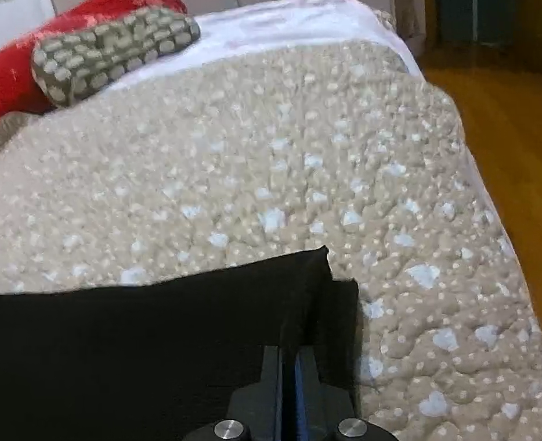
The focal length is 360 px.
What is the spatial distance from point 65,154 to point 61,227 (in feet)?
0.602

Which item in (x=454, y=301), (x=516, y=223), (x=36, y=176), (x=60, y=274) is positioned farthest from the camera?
(x=516, y=223)

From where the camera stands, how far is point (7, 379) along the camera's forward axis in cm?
14.4

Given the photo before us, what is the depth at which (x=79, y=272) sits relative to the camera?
22.5 centimetres

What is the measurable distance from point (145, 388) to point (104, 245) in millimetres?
139

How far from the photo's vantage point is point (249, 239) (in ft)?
0.691

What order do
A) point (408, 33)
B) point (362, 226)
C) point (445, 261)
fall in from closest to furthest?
1. point (445, 261)
2. point (362, 226)
3. point (408, 33)

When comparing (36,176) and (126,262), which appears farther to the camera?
(36,176)

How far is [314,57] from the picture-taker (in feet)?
1.511

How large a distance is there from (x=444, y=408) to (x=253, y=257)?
12.8 centimetres

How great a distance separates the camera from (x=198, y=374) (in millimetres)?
131

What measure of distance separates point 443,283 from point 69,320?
7.76 inches

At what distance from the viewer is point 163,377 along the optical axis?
13.3 cm

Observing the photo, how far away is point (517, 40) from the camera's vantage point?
2.199m

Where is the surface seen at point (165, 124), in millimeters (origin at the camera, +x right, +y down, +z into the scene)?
(-123, -114, 396)

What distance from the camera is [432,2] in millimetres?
2071

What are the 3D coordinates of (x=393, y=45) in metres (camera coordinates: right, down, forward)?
(0.250, -0.373, 0.657)

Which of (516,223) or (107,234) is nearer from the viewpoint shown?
(107,234)

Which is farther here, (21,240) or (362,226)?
(21,240)

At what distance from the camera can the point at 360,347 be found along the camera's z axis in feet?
0.477

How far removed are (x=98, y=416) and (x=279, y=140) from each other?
0.797ft

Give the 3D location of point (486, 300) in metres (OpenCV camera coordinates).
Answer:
(0.111, 0.038, 0.157)

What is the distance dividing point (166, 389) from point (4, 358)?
0.117 m
